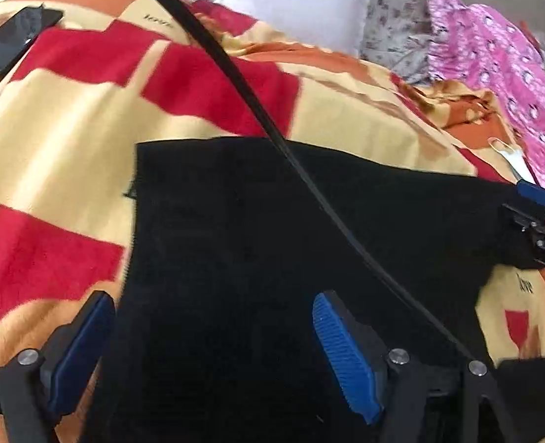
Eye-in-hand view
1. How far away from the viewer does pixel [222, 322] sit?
~0.146m
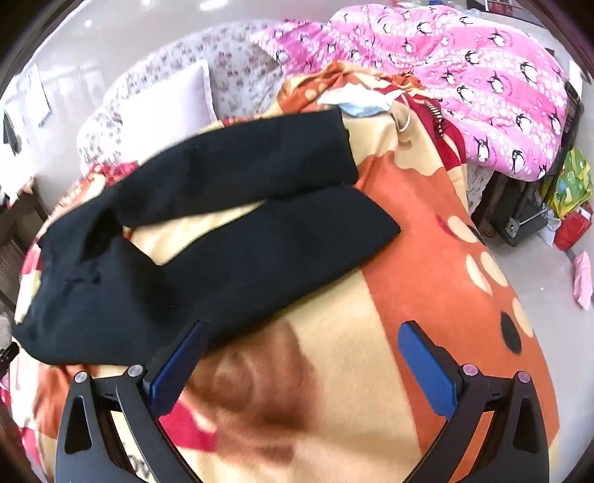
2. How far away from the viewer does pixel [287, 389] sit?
~0.120m
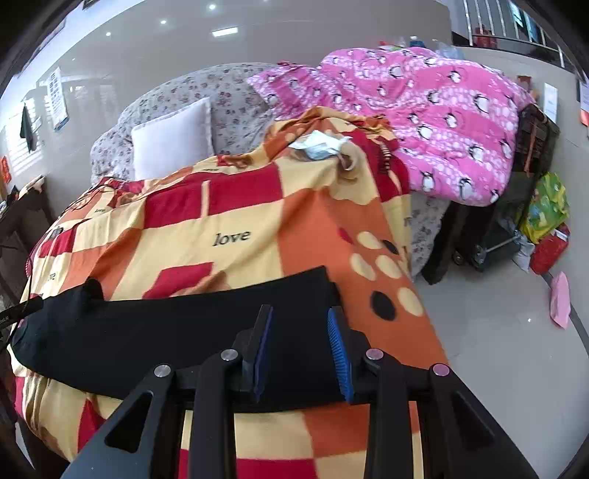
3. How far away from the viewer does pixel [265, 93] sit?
~0.738m
